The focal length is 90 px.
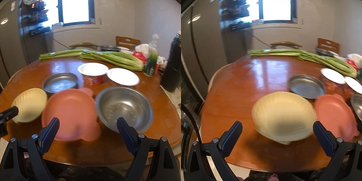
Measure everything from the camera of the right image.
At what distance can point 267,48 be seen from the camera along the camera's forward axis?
1.325 meters

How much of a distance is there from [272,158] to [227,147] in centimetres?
12.2

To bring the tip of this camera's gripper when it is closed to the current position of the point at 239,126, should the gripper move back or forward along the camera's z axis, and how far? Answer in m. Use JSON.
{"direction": "back", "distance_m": 0.031}

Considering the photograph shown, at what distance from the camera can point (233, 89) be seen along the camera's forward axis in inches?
12.38

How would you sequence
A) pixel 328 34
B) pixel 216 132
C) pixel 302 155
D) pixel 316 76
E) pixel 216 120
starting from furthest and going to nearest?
pixel 328 34 → pixel 316 76 → pixel 216 120 → pixel 216 132 → pixel 302 155

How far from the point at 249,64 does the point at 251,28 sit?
1062mm

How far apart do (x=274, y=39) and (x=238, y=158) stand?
1.468m

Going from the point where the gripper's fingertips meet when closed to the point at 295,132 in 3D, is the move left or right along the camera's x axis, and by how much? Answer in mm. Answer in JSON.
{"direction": "right", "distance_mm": 43}

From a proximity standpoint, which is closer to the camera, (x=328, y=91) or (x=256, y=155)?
(x=256, y=155)

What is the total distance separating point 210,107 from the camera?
249mm

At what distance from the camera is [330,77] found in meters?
0.272

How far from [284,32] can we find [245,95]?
1303 mm

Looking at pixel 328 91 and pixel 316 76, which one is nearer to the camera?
pixel 328 91

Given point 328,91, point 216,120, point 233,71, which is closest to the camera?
point 216,120

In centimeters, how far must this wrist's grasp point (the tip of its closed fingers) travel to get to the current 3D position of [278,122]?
8.0

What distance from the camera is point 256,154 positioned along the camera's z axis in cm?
14.4

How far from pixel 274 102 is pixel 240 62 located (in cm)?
42.5

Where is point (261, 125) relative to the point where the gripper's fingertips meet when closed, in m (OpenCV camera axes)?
(-0.034, 0.036, 0.059)

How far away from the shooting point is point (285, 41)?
119.1cm

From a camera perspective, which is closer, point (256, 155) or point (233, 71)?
point (256, 155)

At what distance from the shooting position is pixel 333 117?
183 mm

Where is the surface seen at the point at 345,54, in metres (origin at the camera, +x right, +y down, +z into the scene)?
(1.066, -0.565, 0.823)

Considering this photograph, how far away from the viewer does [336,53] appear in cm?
98.3

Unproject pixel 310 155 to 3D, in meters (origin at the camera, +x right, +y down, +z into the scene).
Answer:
(0.081, 0.139, 0.129)

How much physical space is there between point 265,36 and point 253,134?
1.409 m

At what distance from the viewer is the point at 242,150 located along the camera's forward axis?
150 mm

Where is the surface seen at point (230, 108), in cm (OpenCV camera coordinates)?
(-13.1, 5.4, 24.5)
